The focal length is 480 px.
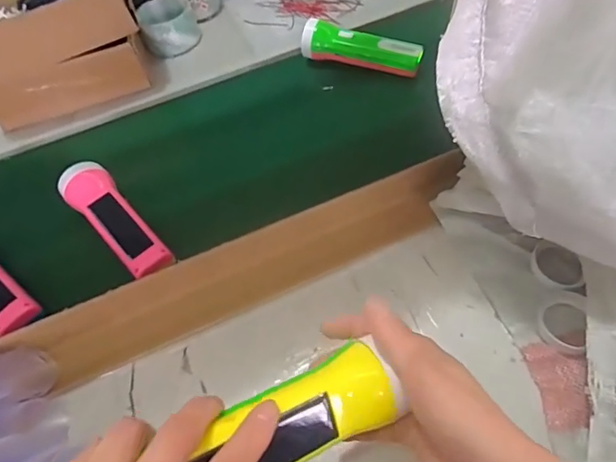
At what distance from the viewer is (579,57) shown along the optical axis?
0.855 feet

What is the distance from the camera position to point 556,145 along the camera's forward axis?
10.89 inches

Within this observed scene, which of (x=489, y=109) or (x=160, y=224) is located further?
(x=160, y=224)

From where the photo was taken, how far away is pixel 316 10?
71.8cm

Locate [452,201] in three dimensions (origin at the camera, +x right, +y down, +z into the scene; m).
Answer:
(0.142, -0.029, 0.457)

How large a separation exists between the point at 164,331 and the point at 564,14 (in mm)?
408

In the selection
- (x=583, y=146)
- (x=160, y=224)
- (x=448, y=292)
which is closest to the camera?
(x=583, y=146)

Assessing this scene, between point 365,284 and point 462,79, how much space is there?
0.738 ft

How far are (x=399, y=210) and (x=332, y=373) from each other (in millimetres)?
232

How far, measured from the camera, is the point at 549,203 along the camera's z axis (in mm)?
305

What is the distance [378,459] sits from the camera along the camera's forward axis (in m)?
0.385

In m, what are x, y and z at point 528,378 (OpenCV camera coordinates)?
(0.189, 0.126, 0.399)

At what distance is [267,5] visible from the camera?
2.458ft

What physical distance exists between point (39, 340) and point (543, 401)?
0.440m

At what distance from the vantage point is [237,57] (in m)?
0.698

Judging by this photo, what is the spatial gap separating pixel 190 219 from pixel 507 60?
0.372 meters

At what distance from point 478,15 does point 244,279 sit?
0.992 feet

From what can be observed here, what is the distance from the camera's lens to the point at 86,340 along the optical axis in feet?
1.469

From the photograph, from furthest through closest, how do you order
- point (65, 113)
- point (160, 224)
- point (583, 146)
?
1. point (65, 113)
2. point (160, 224)
3. point (583, 146)

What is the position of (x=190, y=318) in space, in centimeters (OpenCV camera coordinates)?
(-11.0, 8.3, 45.9)

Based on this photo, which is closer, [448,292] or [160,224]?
[448,292]

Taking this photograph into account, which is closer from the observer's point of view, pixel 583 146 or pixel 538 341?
pixel 583 146

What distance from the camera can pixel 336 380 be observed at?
28.8 centimetres
